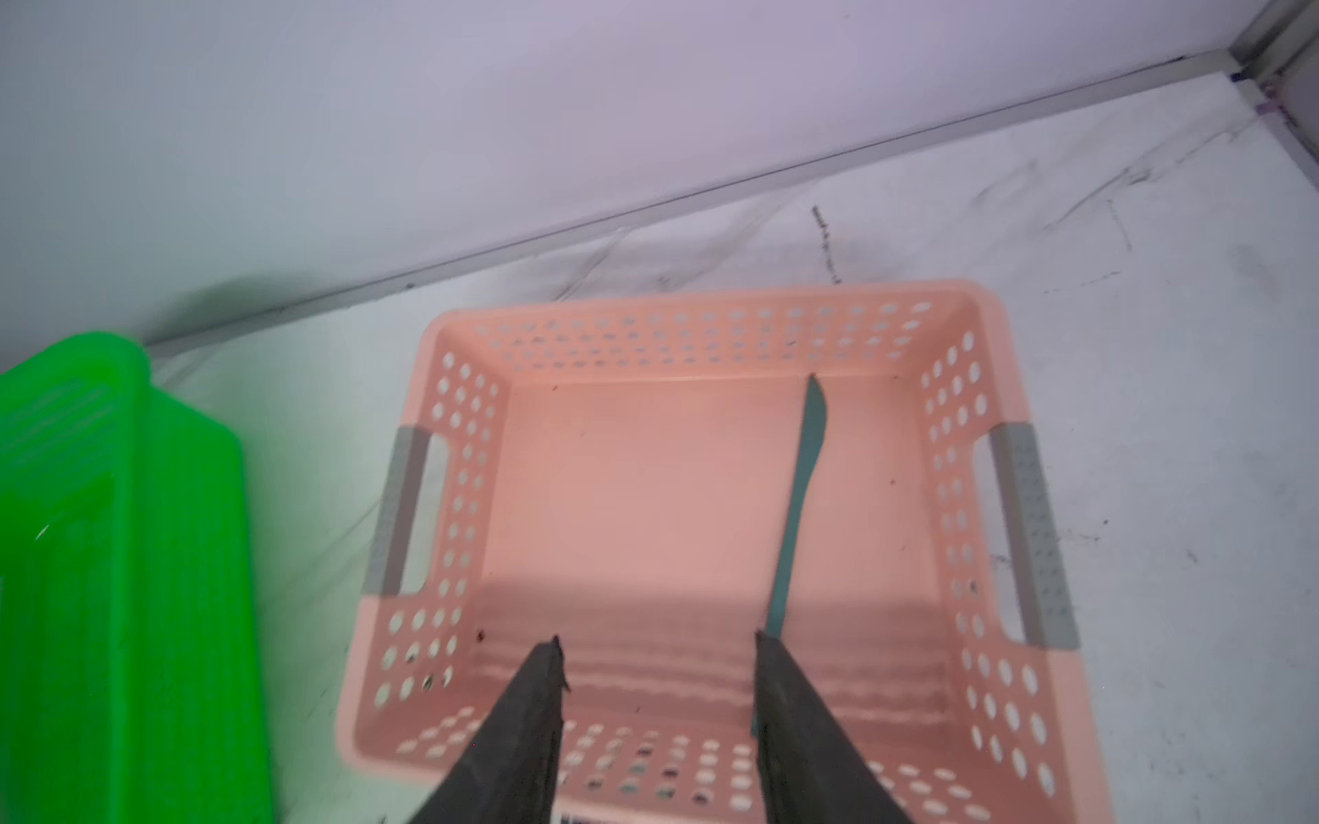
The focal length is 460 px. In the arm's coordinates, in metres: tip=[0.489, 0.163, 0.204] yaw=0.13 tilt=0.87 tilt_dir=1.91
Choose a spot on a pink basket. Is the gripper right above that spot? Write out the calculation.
Pink basket: at (584, 510)
Going straight down, the gripper lands at: (722, 620)
Error right in the image ≈ -0.084 m
Error up in the image ≈ 0.059 m
Image right, in the arm's axes = (cos(yaw), sin(yaw)) = (cos(0.13), sin(0.13)) = (0.992, 0.130)
Image up, in the arm's axes = (-sin(yaw), cos(yaw)) = (-0.130, 0.992)
Move = error right · image right + error up · image up = -0.084 · (0.992, 0.130) + 0.059 · (-0.130, 0.992) = (-0.091, 0.048) m
Goal = tip + move = (0.489, 0.163) + (-0.091, 0.048) = (0.398, 0.211) m
Length of the move = √((-0.091)² + 0.048²) = 0.103 m
Lined up (within 0.02 m)? 0.103 ≥ 0.02, so no
